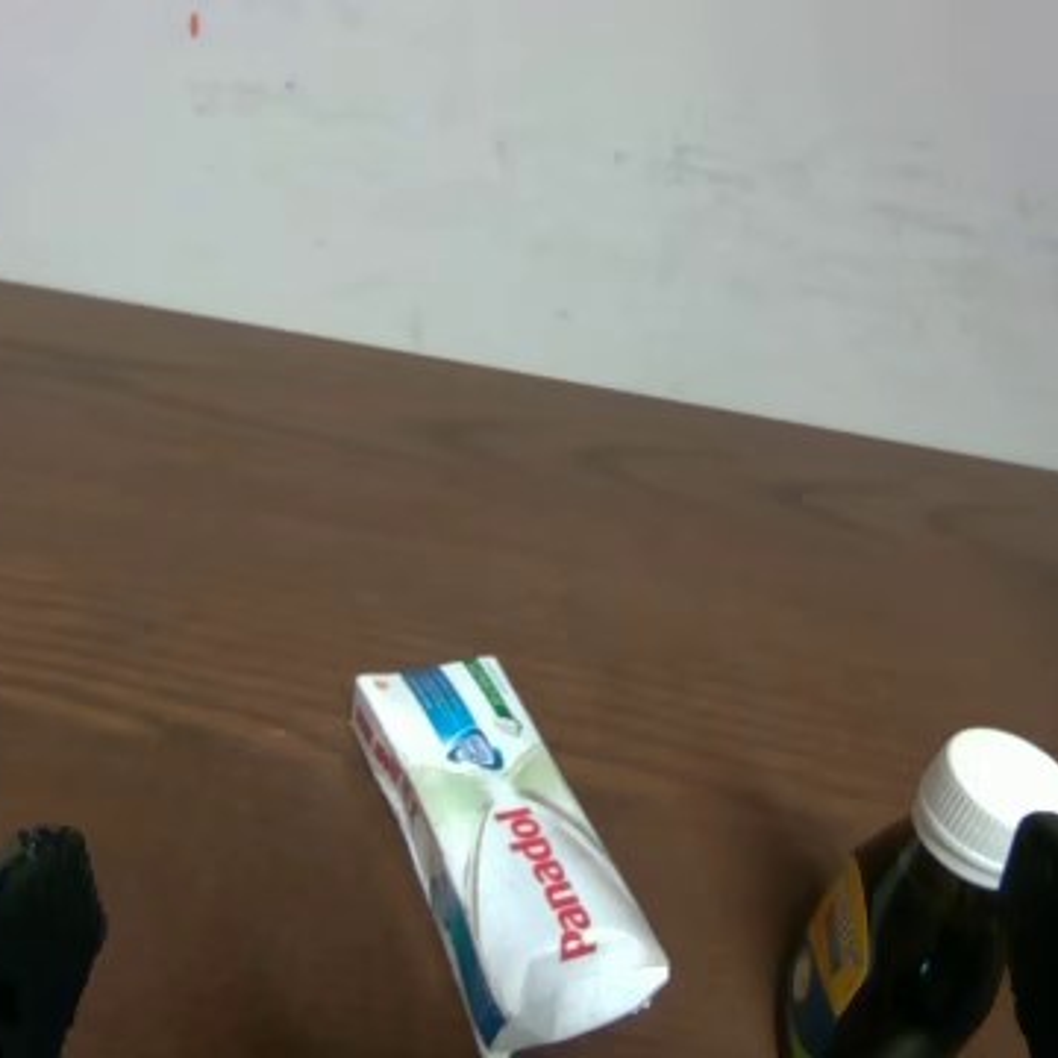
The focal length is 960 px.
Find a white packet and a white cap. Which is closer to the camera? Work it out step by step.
White packet: at (556, 953), depth ≈ 24.3 cm
White cap: at (994, 780), depth ≈ 20.6 cm
Depths: 20.6 < 24.3
Closer: white cap
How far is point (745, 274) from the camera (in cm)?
57.8
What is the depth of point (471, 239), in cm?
57.5
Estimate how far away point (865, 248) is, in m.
0.57
